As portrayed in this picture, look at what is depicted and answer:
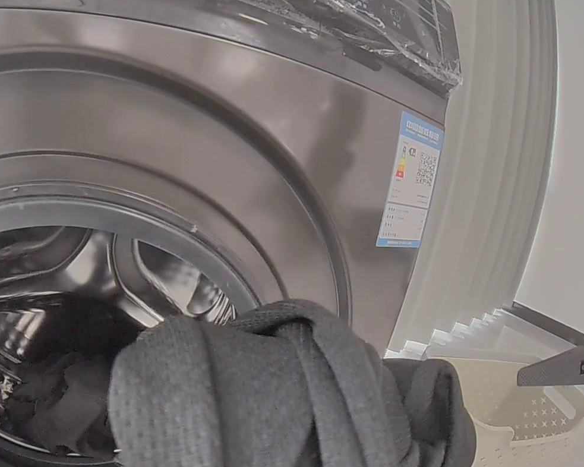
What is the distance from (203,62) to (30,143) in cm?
10.1

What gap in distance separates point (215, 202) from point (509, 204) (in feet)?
5.715

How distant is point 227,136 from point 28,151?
0.360 ft

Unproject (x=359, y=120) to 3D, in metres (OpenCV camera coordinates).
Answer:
(0.048, -0.077, 0.208)

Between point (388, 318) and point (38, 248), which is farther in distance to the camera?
point (38, 248)

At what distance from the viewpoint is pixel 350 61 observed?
19.1cm

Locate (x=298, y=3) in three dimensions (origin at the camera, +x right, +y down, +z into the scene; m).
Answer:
(0.009, -0.134, 0.157)

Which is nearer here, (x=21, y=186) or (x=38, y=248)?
(x=21, y=186)

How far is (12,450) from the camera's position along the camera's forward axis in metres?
0.184

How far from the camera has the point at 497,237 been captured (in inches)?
58.14

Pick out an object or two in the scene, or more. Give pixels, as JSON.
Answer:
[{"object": "garment", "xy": [253, 453]}, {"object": "drum", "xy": [42, 322]}]

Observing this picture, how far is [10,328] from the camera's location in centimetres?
35.0

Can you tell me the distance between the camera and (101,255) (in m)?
0.394

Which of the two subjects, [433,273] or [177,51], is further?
[433,273]

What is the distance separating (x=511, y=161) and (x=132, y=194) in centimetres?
174.3

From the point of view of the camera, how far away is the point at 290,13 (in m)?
0.159

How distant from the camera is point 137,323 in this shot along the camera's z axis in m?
0.455

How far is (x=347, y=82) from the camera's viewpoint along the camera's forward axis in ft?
0.640
